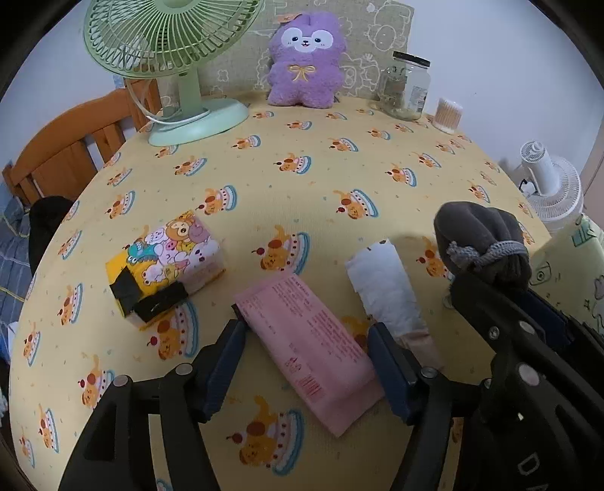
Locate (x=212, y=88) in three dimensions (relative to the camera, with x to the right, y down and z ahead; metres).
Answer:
(-0.208, -0.395, 0.381)

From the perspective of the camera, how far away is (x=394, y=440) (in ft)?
0.29

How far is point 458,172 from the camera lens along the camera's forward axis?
25.4cm

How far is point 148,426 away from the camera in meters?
0.06

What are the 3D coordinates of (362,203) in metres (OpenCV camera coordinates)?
(0.050, -0.053, 0.192)

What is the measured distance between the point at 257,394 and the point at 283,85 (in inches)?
17.09

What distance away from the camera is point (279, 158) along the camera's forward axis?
0.23 meters

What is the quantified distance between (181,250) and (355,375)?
0.12 meters

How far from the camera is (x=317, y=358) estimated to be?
10.8 cm

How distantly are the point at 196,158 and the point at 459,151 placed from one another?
1.351 feet

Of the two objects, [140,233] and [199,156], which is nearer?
[140,233]

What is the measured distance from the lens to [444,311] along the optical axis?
0.14 meters

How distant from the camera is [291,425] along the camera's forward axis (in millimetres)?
96

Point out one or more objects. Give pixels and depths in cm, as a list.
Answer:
- limp pink pack [313,351]: 11.0 cm
- white pack [385,291]: 12.5 cm
- cartoon tissue pack [166,264]: 11.8 cm
- yellow cloth [302,181]: 20.6 cm
- grey pouch [483,242]: 8.1 cm

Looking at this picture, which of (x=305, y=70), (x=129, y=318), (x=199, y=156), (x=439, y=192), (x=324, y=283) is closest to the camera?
(x=129, y=318)

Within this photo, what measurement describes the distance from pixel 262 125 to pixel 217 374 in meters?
0.32

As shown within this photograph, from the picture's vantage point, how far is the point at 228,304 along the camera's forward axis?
0.13 m

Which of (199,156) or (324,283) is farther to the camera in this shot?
(199,156)
